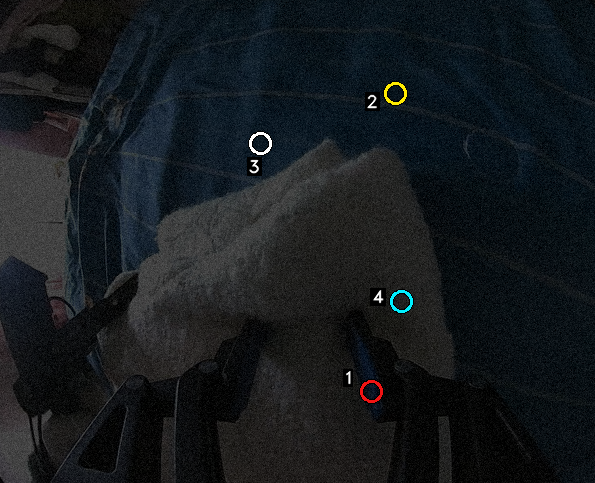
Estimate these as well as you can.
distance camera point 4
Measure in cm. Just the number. 11
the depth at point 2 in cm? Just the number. 14
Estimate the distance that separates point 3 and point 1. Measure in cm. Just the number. 18
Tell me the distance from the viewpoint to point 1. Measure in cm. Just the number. 7
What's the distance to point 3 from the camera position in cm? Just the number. 18
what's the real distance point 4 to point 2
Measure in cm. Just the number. 13
